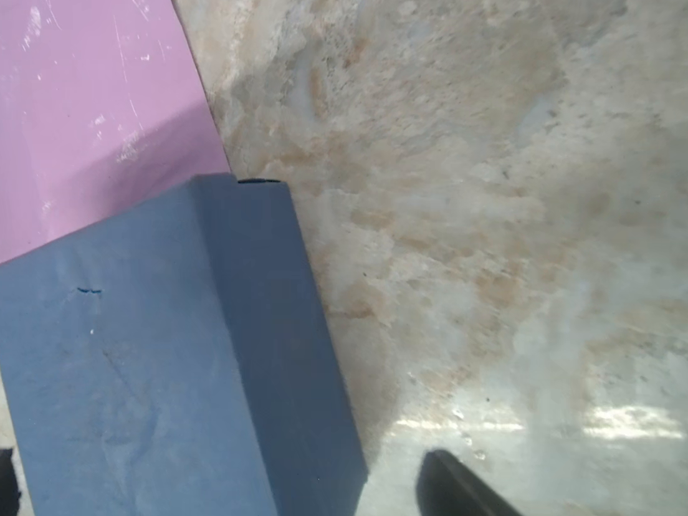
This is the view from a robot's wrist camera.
What's the distance to the box at <146, 410> from the camera position? About 0.135 metres
Depth-wise, the point at <230, 235> or the point at <625, 121>: which comes first? The point at <230, 235>
Which of the point at <117, 108> and the point at <436, 474> is the camera farther from? The point at <117, 108>
The point at <605, 86> or the point at <183, 255>: which one is farther away from the camera? The point at <605, 86>
Please tell me the depth of the point at <628, 164> as seen from the camera. About 0.159 metres
